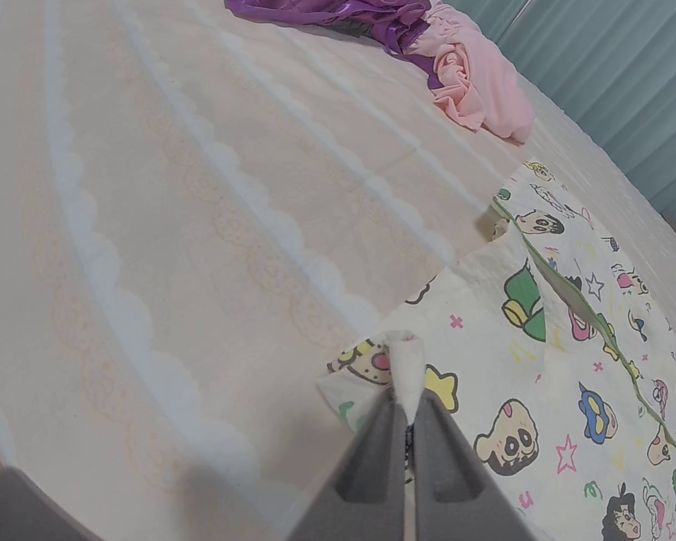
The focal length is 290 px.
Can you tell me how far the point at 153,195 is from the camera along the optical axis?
128mm

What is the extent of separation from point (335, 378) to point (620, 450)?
0.708 feet

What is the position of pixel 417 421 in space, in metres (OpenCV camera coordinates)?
(0.021, 0.044, 0.076)

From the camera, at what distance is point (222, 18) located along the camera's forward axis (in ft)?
0.798

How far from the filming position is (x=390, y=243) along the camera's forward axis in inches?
6.38

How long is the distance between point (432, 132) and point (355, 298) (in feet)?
0.676

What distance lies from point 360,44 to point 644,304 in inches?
19.80

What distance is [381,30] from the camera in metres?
0.327

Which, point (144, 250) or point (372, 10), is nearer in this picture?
point (144, 250)

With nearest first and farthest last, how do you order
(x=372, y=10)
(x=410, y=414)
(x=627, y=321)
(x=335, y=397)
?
(x=410, y=414) → (x=335, y=397) → (x=627, y=321) → (x=372, y=10)

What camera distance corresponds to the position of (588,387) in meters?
0.147

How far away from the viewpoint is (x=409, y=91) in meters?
0.286

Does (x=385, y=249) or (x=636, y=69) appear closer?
(x=385, y=249)

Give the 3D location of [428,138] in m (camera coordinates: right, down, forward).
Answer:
(0.081, -0.123, 0.243)

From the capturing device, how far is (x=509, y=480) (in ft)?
0.330

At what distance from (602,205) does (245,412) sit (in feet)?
1.933

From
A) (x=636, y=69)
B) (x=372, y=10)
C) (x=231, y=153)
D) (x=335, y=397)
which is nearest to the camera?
(x=335, y=397)

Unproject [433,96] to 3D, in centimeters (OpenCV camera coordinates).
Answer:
(11.2, -21.9, 30.9)

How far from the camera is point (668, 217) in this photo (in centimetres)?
84.6

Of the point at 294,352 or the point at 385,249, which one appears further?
the point at 385,249

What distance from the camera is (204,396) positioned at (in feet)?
0.320

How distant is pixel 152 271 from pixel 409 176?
0.171 metres

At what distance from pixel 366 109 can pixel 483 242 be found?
0.155 m
